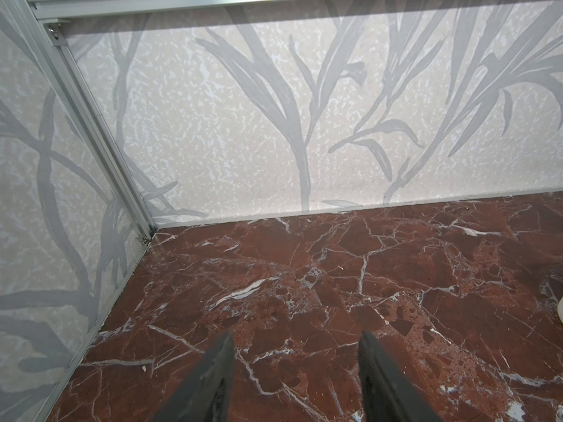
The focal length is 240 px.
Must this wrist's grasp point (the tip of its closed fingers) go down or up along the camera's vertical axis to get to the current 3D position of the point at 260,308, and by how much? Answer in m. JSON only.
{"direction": "down", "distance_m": 0.096}

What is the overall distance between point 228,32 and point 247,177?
0.257 meters

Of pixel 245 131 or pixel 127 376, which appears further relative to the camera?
pixel 245 131

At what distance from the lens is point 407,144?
0.510 meters

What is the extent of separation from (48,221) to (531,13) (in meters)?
0.864

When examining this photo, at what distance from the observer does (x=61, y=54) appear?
407mm

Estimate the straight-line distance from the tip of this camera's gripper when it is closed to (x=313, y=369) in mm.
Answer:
258

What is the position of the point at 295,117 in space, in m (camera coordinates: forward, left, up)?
(0.479, -0.029, 0.177)

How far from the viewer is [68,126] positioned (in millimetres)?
435

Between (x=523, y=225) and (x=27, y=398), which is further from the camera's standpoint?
(x=523, y=225)

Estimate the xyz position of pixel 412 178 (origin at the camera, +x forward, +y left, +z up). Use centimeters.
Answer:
(55.1, -31.7, 7.3)

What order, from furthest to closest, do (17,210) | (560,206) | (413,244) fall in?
1. (560,206)
2. (413,244)
3. (17,210)

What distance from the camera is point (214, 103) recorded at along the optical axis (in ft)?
1.525

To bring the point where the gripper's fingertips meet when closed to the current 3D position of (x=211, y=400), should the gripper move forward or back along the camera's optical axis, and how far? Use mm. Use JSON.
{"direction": "back", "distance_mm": 21}

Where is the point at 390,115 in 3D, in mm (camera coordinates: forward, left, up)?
(477, -227, 185)

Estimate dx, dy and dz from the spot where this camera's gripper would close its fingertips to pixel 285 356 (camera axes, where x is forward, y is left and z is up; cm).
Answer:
(22.9, -0.2, -13.4)

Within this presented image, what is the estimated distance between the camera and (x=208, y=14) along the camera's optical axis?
39.2 centimetres

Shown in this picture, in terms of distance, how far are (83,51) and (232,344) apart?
0.542 m

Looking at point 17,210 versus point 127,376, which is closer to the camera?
point 127,376

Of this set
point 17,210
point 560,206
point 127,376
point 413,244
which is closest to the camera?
point 127,376

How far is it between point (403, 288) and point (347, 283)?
91mm

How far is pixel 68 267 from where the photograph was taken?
41.9 centimetres

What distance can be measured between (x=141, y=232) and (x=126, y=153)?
0.581 ft

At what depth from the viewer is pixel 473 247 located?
0.425 m

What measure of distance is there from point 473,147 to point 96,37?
759 mm

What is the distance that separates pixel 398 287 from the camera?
381 mm

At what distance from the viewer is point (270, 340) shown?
1.120ft
